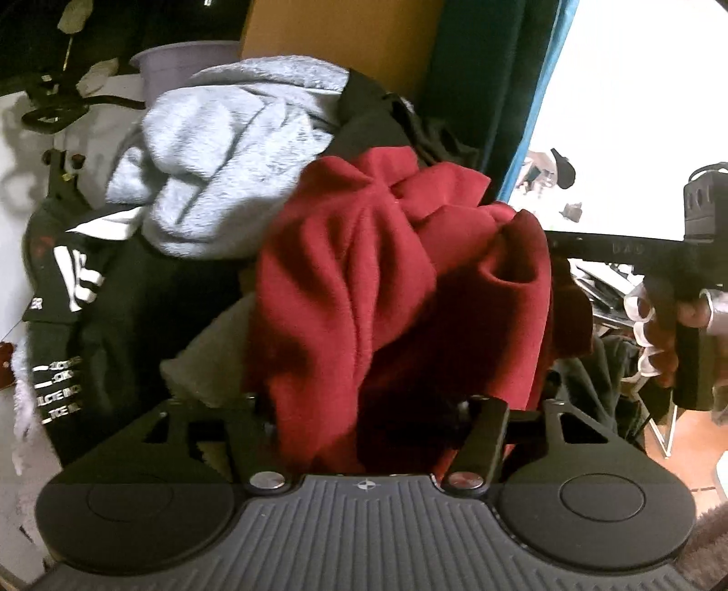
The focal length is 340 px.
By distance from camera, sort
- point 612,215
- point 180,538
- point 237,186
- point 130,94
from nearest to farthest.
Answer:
point 180,538, point 237,186, point 130,94, point 612,215

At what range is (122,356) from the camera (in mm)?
177

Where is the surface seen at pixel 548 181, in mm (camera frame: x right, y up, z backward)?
(570, 374, -908)

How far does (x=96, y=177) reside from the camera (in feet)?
3.169

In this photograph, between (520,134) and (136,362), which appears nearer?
(136,362)

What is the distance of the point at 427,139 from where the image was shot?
12.66 inches

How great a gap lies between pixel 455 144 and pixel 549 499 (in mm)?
372

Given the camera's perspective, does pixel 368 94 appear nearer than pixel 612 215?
Yes

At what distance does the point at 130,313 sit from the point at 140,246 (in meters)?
0.061

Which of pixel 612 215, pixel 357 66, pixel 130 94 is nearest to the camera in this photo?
pixel 357 66

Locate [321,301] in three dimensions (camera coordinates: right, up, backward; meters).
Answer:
(-0.015, 0.000, -0.115)

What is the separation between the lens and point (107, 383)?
0.539ft

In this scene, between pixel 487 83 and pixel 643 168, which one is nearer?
pixel 487 83

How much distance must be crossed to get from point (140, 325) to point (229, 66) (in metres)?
0.308

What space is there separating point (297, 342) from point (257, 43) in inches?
18.54

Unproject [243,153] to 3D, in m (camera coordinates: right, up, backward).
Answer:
(-0.091, 0.110, -0.225)

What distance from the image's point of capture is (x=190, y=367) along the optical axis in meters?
0.175

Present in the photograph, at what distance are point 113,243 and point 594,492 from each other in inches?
12.76

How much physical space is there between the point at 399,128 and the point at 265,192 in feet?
0.497

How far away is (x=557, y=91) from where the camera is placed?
82.8cm

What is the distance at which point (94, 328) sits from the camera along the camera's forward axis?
0.576 ft

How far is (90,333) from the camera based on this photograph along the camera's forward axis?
0.566 ft

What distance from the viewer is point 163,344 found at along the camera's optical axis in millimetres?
194
